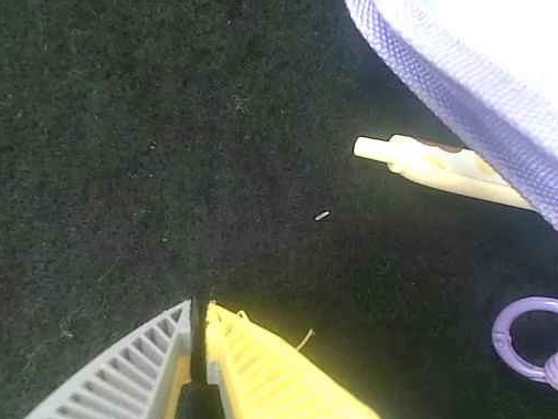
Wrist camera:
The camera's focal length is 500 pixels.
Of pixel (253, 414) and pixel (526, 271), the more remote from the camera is pixel (526, 271).
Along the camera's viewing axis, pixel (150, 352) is 107 mm out.
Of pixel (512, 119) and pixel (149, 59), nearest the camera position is pixel (512, 119).
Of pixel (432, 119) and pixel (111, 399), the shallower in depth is pixel (111, 399).
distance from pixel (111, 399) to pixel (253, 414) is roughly 27 mm
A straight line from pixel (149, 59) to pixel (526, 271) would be 130 mm long.
